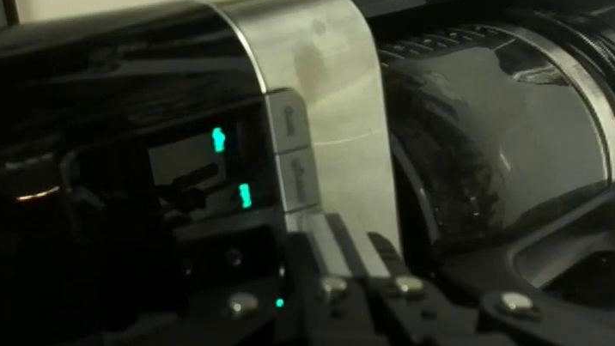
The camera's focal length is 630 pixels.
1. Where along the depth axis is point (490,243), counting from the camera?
25.4 cm.
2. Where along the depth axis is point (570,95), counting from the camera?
30.6 cm.
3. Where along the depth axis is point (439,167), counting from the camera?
26.1 cm.
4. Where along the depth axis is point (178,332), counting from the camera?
10.8 cm.
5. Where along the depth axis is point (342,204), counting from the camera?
17.9 cm.
